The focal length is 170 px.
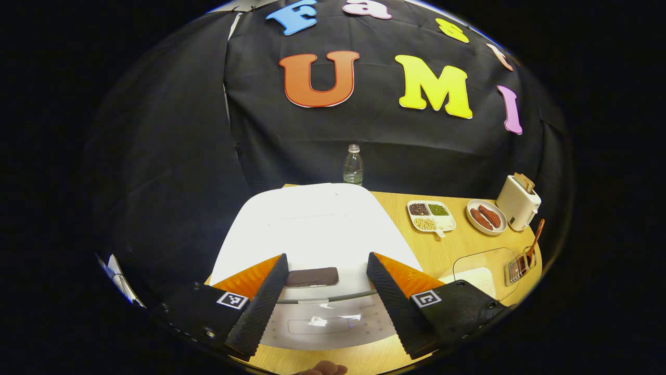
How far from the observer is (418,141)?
55.5 cm

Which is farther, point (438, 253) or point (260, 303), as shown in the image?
point (438, 253)

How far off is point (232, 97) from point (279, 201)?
0.611 m

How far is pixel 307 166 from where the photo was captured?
0.668 m

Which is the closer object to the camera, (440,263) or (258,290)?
(258,290)

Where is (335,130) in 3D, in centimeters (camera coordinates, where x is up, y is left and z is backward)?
(24.9, -1.1, -58.2)

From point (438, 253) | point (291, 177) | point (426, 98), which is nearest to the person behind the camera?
point (438, 253)

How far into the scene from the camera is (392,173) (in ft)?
2.111

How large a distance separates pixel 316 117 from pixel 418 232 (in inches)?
21.82

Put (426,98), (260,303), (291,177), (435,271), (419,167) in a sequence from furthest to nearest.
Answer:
1. (291,177)
2. (419,167)
3. (426,98)
4. (435,271)
5. (260,303)

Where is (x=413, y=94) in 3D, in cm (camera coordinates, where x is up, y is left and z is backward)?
(39.9, -29.5, -46.0)

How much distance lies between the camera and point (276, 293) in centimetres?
10.1

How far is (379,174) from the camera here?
65.4 centimetres

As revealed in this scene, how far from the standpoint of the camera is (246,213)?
253mm

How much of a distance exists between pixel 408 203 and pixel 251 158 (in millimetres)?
671

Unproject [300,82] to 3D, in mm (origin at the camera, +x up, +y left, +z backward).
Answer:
(462, 122, -494)

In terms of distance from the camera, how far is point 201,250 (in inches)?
20.12

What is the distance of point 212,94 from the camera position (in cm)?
41.8

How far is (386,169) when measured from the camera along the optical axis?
2.089ft

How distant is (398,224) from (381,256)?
333 mm

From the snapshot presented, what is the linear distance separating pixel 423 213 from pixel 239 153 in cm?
75.1

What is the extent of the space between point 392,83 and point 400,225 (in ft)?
1.814

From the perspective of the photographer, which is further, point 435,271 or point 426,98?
point 426,98
